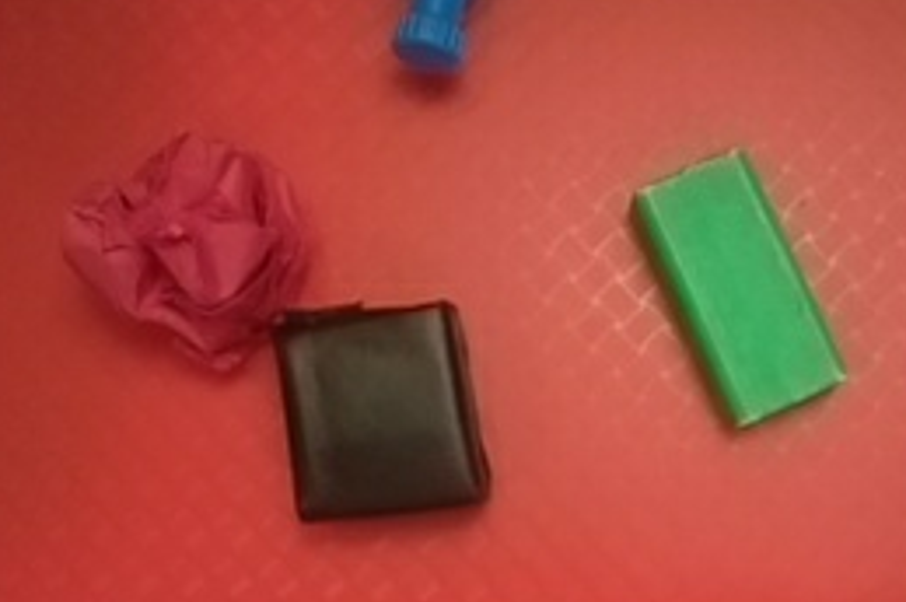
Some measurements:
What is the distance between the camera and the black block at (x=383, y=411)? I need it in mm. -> 253 mm
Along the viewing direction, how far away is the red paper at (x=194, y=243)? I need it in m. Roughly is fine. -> 0.24 m
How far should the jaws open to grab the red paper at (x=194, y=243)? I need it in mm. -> 44 mm
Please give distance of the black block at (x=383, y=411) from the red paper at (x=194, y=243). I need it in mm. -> 52 mm
